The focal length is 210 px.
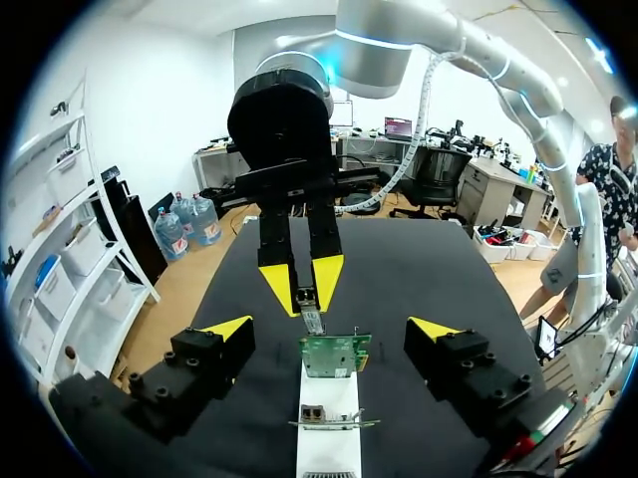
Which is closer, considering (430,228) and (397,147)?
(430,228)

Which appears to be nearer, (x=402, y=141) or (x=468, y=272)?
(x=468, y=272)

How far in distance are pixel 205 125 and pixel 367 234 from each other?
2.892 metres

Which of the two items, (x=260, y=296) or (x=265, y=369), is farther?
(x=260, y=296)

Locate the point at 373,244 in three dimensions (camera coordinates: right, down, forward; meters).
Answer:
(0.111, 0.002, 0.518)

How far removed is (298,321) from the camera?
0.348 m

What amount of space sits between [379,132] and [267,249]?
2533mm

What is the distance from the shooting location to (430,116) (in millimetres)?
2269

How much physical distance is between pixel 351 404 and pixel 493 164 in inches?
103.34

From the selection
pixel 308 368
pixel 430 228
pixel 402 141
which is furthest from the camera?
pixel 402 141

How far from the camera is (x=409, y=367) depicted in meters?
0.268

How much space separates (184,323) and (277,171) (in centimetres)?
142.0

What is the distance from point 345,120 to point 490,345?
9.152ft

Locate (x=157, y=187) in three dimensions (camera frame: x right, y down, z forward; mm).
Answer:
(-1792, -583, 1586)

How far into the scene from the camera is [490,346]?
0.268 m

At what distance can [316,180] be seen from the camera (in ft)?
0.497

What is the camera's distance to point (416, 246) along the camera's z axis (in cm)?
51.0

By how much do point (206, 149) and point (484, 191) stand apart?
3.059 m

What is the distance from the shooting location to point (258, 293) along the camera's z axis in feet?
1.295

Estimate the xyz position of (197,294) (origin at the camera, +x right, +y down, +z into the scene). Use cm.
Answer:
(-95.4, 37.0, 128.4)

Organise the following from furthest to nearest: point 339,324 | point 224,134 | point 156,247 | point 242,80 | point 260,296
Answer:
point 224,134 → point 242,80 → point 156,247 → point 260,296 → point 339,324

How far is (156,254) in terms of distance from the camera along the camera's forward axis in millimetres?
1339

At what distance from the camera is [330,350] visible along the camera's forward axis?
0.185 metres
